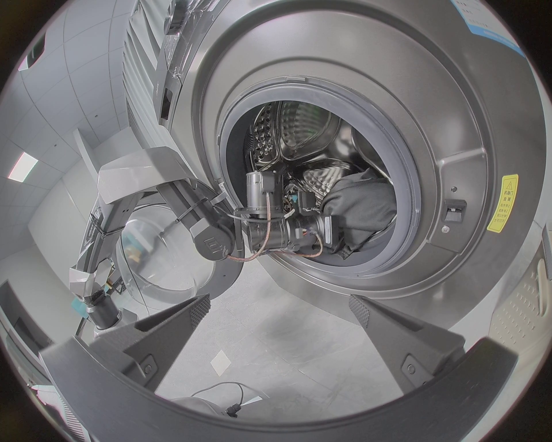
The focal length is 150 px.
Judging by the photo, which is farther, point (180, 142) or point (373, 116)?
point (180, 142)

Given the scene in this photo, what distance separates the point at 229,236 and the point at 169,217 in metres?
0.21

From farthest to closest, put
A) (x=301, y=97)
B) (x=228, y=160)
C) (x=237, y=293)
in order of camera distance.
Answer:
(x=237, y=293) > (x=228, y=160) > (x=301, y=97)

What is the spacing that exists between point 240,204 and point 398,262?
1.012 ft

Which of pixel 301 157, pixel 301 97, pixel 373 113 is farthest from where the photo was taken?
pixel 301 157

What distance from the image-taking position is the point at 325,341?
1.301ft

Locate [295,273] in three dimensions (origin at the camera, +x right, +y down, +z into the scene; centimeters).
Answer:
(5.3, 14.3, 39.0)

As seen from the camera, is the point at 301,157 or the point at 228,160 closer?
the point at 228,160

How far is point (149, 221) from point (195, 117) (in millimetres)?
272

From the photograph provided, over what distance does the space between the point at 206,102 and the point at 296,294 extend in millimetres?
642

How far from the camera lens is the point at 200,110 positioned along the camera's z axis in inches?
7.64

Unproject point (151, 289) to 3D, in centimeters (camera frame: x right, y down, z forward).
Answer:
(-41.7, 23.2, 38.1)

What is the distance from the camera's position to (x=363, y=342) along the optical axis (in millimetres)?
337

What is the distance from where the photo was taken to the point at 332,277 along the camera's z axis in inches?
11.39

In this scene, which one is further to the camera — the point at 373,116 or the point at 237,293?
the point at 237,293

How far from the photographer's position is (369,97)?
7.9 cm

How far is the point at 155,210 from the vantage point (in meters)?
0.30

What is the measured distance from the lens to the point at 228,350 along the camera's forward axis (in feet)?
1.62

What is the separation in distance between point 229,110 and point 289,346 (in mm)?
657

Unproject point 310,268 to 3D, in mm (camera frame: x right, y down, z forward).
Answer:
(78, 107, 324)

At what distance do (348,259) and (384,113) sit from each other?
0.793 ft

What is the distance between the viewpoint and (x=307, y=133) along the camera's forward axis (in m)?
0.41

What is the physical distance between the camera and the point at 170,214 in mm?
310
